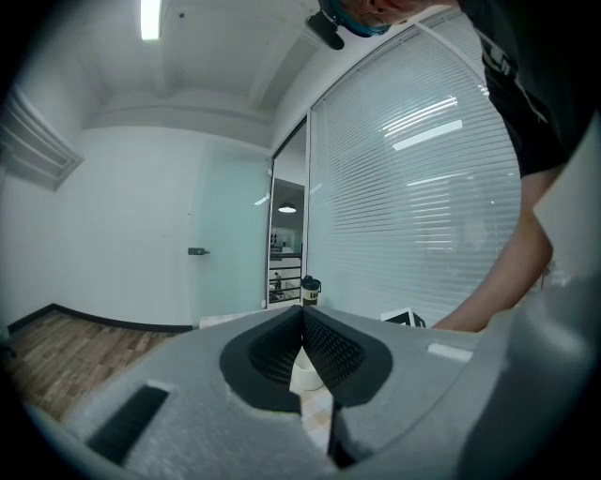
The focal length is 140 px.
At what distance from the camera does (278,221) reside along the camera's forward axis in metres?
1.979

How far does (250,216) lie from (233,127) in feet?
4.426

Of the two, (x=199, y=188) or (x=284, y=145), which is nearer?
(x=199, y=188)

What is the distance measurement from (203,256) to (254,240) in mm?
611

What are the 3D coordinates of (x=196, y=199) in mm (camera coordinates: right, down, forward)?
(-1174, -444, 1347)

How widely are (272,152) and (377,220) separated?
1800mm

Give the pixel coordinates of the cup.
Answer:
(307, 374)

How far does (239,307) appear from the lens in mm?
1559

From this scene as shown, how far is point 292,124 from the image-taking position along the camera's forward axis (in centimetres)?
131.7

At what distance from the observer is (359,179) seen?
669 mm

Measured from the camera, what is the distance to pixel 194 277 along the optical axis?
1.319 meters

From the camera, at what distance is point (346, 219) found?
72.6 centimetres

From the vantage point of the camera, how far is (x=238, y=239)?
158.7cm

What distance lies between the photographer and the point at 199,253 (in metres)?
1.307

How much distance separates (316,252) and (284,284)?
4.155ft

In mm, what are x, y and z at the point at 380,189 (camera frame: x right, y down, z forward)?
(357, -222, 575)

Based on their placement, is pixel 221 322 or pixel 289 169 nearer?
pixel 221 322

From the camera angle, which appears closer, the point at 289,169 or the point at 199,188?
the point at 199,188
